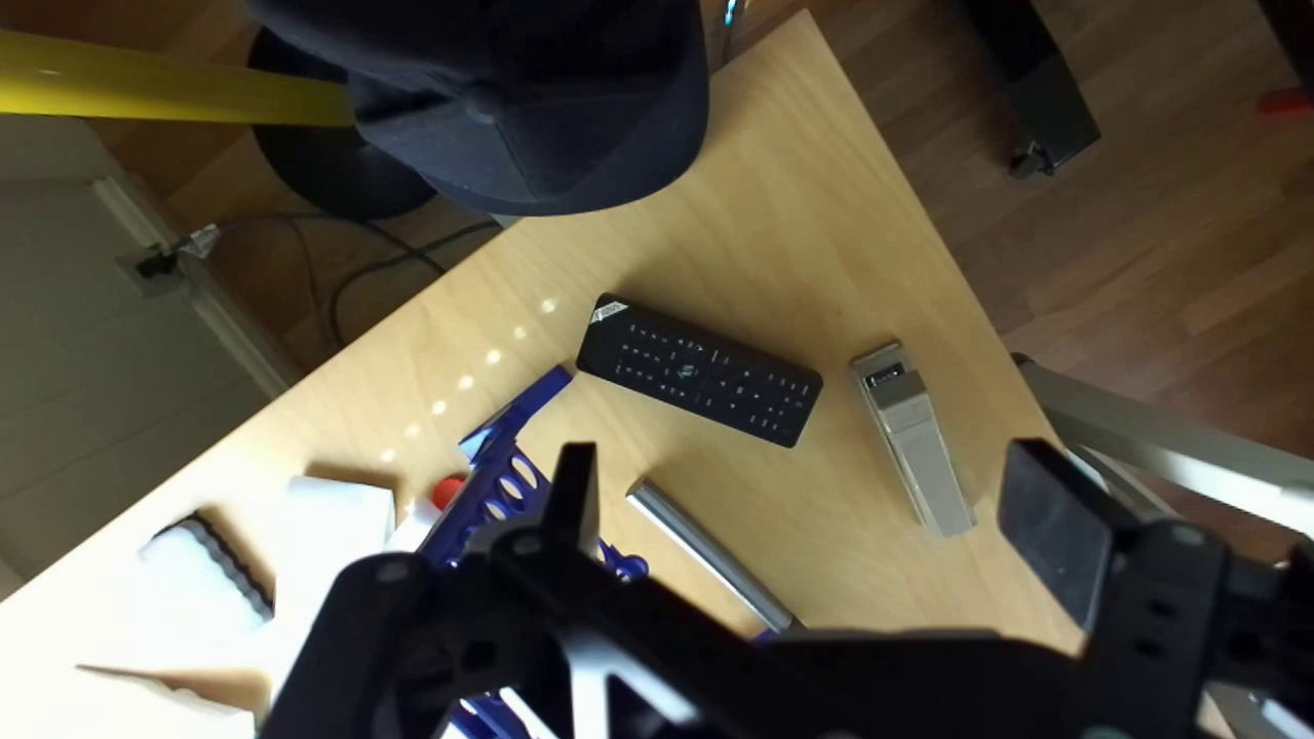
Prompt: Is the stapler or the black remote the larger object? Format: JSON
Response: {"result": "black remote"}

Prompt: Say which is nearer to the lens: the table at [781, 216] or the hat. Format: JSON
Response: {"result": "hat"}

Prompt: How wide does the hand have to open to take the black remote, in centimetres? Format: JSON
Response: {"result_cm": 5.5}

Prompt: Let me know whether the stapler exceeds 2 cm in width. Format: JSON
Response: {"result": true}

